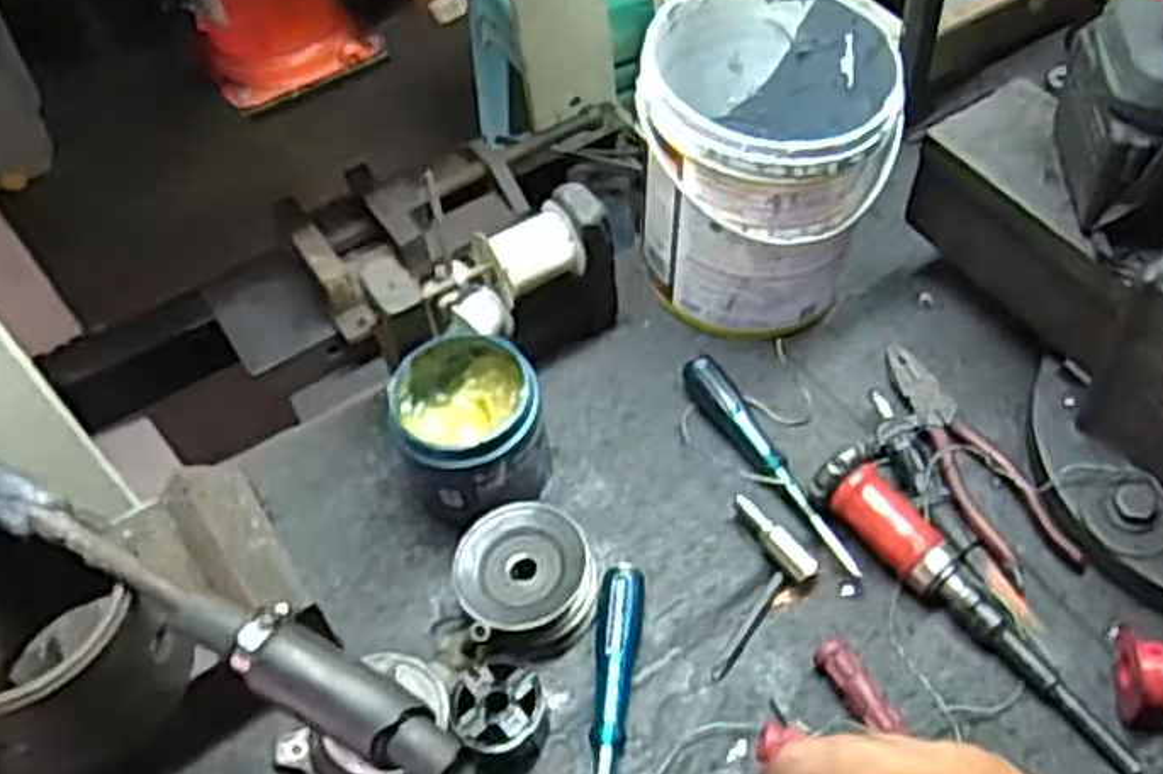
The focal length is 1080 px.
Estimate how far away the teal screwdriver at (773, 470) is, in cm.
74.1
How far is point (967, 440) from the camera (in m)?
0.750
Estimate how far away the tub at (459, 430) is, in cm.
70.9
